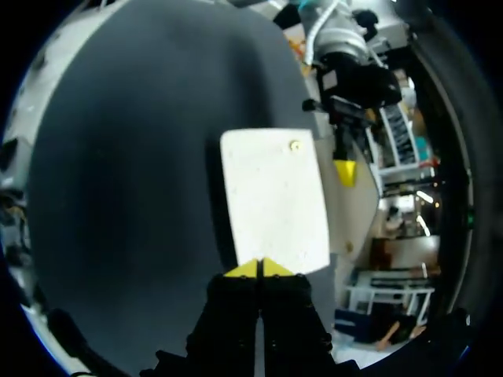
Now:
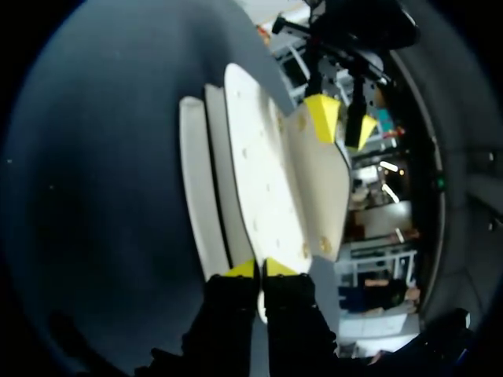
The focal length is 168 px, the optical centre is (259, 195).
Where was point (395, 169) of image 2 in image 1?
[431, 200]
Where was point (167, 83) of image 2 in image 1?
[206, 120]
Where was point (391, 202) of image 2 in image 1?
[423, 235]
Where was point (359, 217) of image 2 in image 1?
[388, 246]
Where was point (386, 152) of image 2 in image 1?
[423, 182]
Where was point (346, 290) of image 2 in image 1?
[357, 317]
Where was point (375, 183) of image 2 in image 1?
[410, 213]
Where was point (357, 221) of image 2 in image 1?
[385, 250]
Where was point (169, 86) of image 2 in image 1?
[208, 122]
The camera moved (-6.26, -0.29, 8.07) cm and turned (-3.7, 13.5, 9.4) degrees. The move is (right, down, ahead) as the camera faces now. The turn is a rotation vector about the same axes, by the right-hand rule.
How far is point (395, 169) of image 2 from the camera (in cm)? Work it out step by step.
In image 1: (431, 200)
Lens distortion: too large to triangulate
Estimated depth ≈ 304.4 cm
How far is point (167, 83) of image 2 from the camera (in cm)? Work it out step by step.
In image 1: (206, 120)
Lens distortion: too large to triangulate
Estimated depth ≈ 11.9 cm
